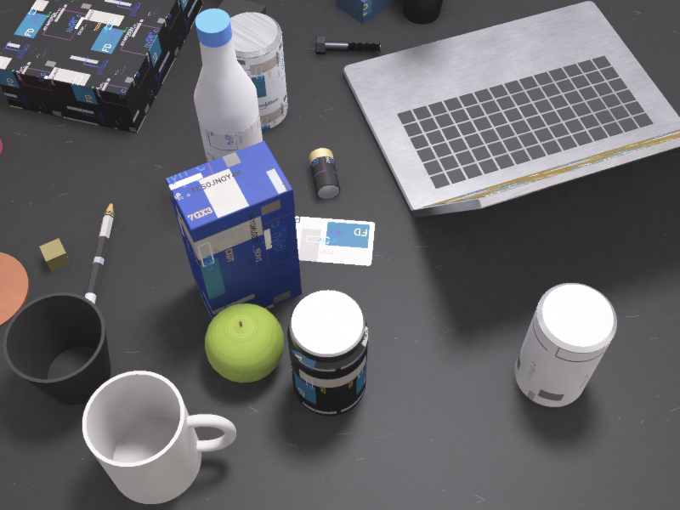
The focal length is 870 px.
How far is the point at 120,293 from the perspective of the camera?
878mm

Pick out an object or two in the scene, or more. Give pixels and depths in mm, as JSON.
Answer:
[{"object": "mug", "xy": [143, 431], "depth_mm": 796}, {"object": "pencil", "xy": [99, 254], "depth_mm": 890}, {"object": "can", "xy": [564, 343], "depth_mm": 711}, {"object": "cup", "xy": [59, 347], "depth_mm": 832}]

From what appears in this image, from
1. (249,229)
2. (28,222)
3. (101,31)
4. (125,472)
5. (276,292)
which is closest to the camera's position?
(125,472)

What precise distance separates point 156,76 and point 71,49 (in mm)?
96

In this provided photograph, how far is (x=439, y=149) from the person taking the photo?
3.142 ft

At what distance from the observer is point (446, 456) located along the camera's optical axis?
78.6cm

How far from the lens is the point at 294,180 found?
37.48 inches

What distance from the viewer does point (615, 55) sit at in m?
1.033

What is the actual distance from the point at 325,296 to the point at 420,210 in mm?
198

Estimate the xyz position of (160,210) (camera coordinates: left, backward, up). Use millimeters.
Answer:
(192, -932, 48)

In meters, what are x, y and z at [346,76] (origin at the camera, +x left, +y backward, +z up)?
(-0.007, -1.019, 0.208)

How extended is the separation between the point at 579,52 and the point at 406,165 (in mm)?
270

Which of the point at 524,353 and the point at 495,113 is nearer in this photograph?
the point at 524,353

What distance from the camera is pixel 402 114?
98.5cm

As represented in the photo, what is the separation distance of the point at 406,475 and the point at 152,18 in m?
0.582

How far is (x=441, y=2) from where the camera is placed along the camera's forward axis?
1064mm

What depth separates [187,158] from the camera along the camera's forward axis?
3.180ft

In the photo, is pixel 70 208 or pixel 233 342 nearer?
pixel 233 342
